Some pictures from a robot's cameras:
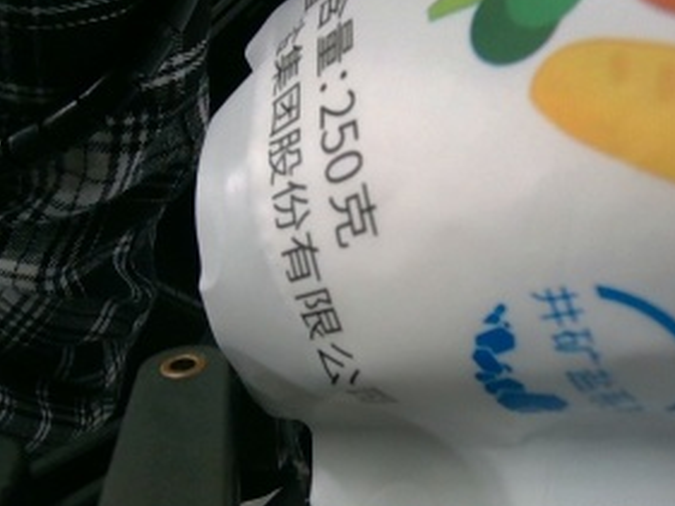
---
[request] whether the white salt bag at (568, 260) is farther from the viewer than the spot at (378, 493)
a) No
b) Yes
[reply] a) No
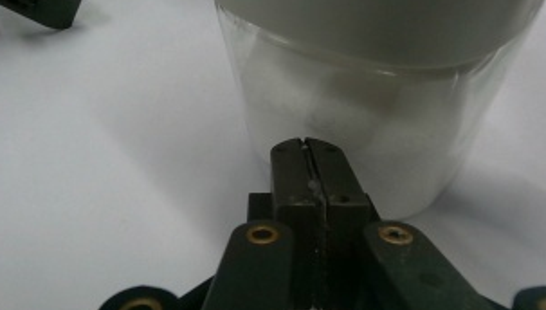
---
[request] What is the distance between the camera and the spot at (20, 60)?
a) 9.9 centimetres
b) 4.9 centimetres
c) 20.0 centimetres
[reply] c) 20.0 centimetres
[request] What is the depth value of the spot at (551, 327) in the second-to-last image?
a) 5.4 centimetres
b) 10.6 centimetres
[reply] a) 5.4 centimetres
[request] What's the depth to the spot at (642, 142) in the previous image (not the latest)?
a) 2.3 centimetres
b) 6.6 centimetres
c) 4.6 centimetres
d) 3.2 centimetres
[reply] c) 4.6 centimetres
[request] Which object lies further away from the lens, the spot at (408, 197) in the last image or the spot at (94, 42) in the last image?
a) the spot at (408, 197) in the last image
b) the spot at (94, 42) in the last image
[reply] b) the spot at (94, 42) in the last image
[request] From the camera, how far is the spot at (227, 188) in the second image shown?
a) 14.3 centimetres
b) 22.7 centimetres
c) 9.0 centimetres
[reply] a) 14.3 centimetres
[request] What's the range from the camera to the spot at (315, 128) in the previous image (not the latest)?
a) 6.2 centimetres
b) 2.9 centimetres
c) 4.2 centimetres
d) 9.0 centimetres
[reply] a) 6.2 centimetres
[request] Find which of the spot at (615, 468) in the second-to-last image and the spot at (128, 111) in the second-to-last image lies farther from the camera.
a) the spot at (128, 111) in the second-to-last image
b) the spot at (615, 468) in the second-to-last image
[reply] a) the spot at (128, 111) in the second-to-last image
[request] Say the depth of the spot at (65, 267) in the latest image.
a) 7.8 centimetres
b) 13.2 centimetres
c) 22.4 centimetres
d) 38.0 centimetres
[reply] b) 13.2 centimetres
